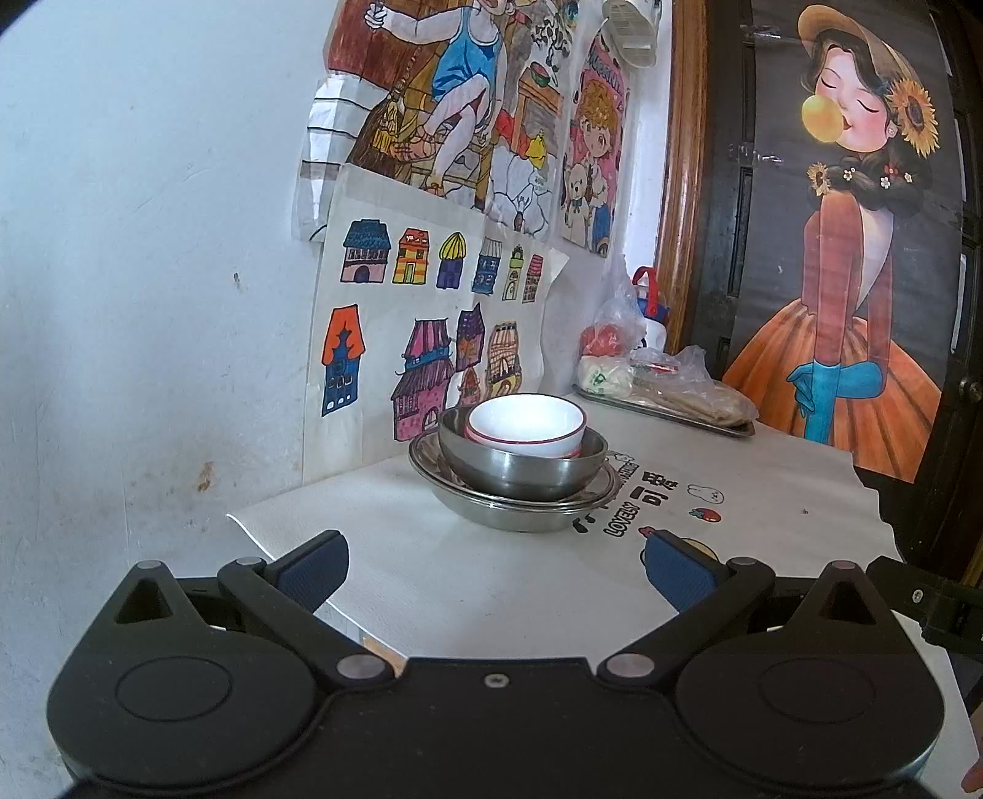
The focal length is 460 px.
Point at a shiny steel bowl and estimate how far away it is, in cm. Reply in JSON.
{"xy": [499, 472], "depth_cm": 30.1}
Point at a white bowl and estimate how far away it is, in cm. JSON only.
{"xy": [540, 425], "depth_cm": 33.8}
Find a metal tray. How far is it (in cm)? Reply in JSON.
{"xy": [742, 431], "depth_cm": 64.1}
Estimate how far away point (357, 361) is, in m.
0.347
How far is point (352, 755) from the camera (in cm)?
4.2
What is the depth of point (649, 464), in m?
0.485
